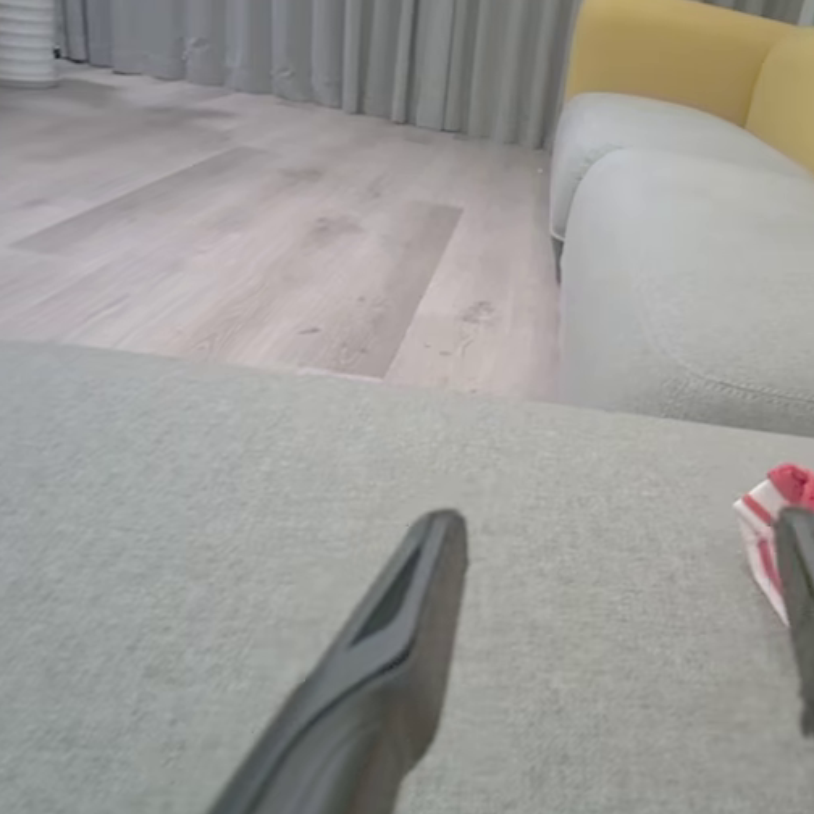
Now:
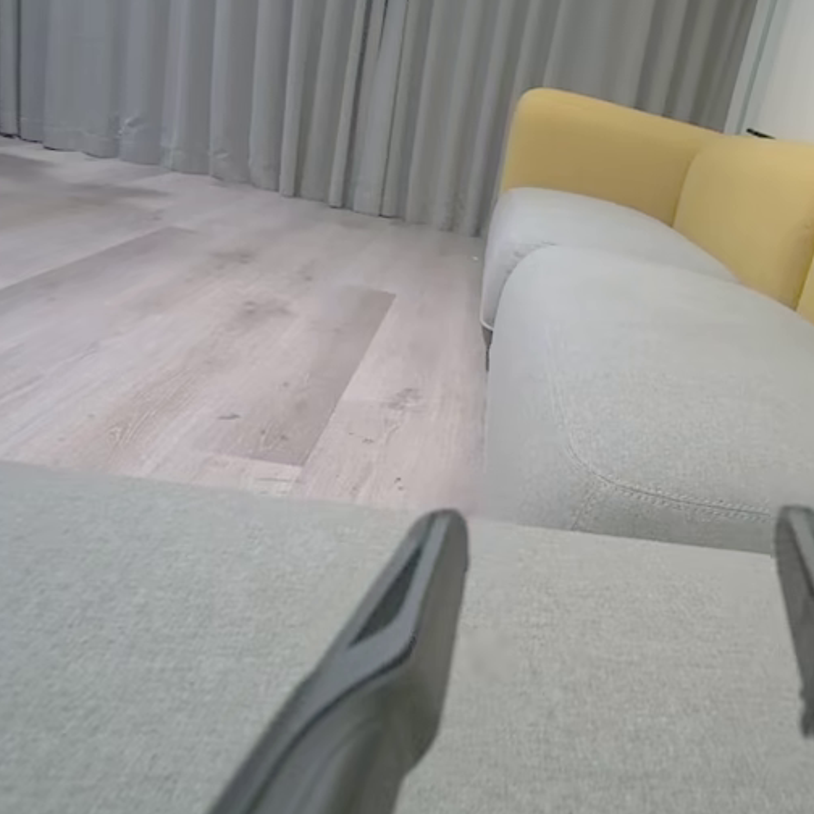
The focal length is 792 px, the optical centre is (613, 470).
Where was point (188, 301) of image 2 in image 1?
[262, 219]
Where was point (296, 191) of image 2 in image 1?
[359, 108]
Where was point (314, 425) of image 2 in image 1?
[391, 338]
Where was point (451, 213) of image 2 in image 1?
[514, 126]
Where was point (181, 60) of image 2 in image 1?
out of view
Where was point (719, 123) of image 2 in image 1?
[794, 15]
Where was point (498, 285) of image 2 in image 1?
[567, 192]
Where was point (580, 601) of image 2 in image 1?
[688, 477]
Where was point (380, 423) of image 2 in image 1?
[455, 336]
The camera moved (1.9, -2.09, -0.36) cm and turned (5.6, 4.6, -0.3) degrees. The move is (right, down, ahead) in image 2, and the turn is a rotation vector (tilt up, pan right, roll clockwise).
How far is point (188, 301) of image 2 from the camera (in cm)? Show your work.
In image 1: (262, 219)
Lens distortion: small
Corrected for the turn = (262, 219) rotated by (-5.6, -4.6, 0.3) degrees = (195, 292)
Parallax in y = 292 − 301 = -9 px, too small to triangulate
Depth by eye ≈ 176.3 cm
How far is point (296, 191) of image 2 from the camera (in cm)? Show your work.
In image 1: (359, 108)
Lens distortion: small
Corrected for the turn = (359, 108) rotated by (-5.6, -4.6, 0.3) degrees = (300, 188)
Parallax in x = 300 − 296 = 4 px, too small to triangulate
Depth by eye ≈ 335.8 cm
